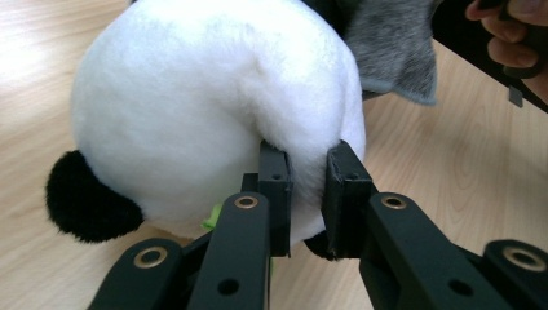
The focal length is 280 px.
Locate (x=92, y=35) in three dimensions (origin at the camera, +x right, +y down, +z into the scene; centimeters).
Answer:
(-14.9, -9.8, 22.8)

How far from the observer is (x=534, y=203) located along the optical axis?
0.932 feet

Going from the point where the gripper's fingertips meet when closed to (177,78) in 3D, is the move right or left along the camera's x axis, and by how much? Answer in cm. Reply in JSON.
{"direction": "left", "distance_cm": 4.1}

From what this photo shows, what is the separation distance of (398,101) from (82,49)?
0.304m

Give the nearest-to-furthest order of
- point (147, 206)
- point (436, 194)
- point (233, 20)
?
1. point (233, 20)
2. point (147, 206)
3. point (436, 194)

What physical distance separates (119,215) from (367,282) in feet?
0.341

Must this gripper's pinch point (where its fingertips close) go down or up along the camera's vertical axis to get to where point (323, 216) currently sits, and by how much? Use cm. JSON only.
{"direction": "down", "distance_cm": 1.9}

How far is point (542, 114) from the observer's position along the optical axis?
40.7cm

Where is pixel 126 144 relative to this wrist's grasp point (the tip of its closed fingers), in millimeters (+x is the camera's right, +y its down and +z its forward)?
(-69, -6, 1)

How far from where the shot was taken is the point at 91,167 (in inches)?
4.44

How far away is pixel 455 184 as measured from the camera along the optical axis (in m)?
0.263

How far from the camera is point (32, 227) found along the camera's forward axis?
0.474ft

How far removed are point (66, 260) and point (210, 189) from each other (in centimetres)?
9.8

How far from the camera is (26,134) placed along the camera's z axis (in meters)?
0.169

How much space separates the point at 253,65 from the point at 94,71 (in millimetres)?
55

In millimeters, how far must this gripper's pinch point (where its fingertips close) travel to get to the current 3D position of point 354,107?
30

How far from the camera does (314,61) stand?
8.8cm

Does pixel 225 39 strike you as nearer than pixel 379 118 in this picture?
Yes

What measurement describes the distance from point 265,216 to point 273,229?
1.7cm

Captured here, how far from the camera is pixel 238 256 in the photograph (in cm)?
5.5

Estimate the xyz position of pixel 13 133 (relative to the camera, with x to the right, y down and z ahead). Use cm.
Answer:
(-15.7, -1.3, 16.7)

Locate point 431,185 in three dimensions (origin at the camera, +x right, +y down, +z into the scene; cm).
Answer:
(14.2, 2.7, 25.3)

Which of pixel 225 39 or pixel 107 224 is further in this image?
pixel 107 224

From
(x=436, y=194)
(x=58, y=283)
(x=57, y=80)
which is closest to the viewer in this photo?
(x=58, y=283)

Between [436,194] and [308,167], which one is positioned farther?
[436,194]

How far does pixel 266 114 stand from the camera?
0.090 meters

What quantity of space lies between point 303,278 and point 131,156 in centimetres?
12.2
